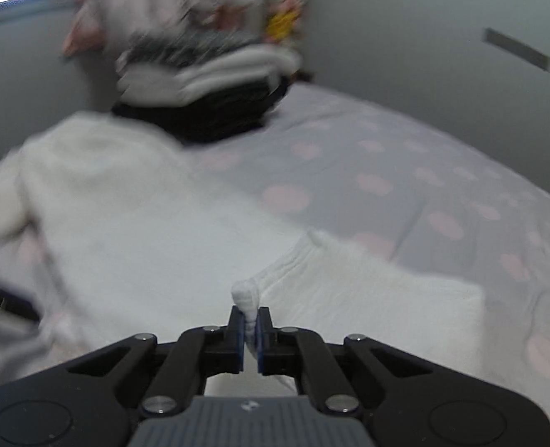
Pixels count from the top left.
distance camera the spot at (386, 182)
[millimetres]
537
Looking at this photo, what's the depth of the spot at (145, 170)? [millimetres]
403
Depth-wise, how much farther is the spot at (330, 30) than the spot at (96, 357)? [millimetres]
1689
